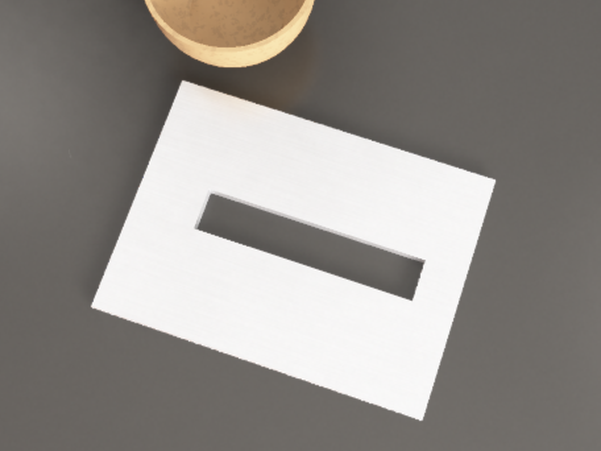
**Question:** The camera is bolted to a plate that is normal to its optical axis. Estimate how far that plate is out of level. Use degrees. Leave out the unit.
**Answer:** 15

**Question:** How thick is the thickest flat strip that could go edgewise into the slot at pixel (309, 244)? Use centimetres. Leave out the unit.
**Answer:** 2.8

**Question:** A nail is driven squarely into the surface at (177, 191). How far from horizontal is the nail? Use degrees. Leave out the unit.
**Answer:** 90

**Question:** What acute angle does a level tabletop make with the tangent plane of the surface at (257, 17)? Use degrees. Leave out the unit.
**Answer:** 0

